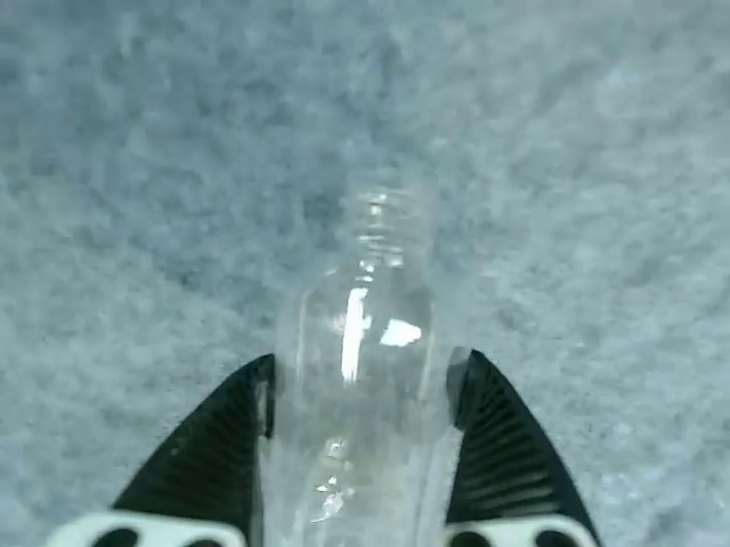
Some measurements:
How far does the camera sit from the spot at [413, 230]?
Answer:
Roughly 11.4 cm
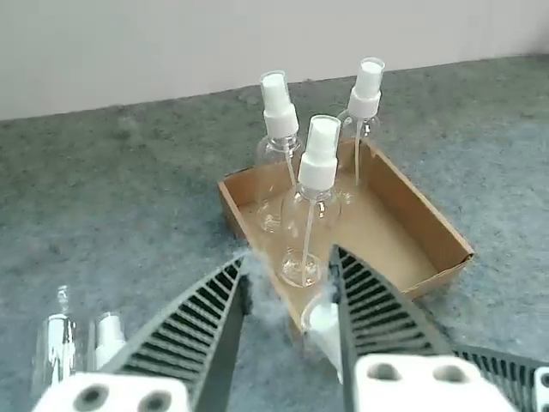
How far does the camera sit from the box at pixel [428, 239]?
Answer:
Roughly 39.6 cm
